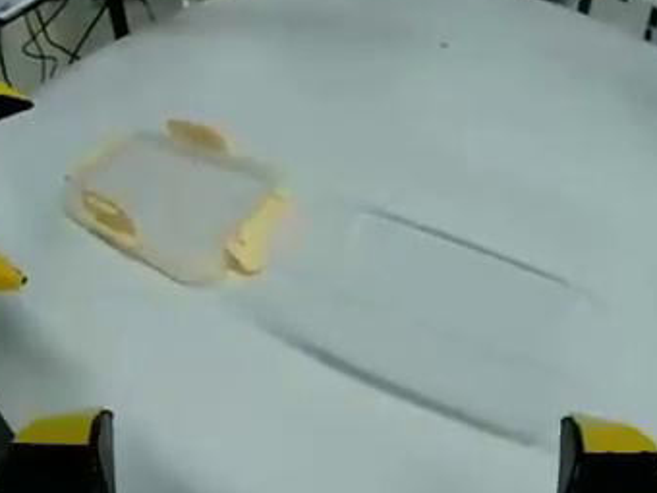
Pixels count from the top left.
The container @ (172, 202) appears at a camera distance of 11in.
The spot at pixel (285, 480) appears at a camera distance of 6in.
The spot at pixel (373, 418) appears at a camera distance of 7in.
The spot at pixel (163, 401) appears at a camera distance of 7in.
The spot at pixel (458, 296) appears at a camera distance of 9in.
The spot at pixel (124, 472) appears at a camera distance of 6in.
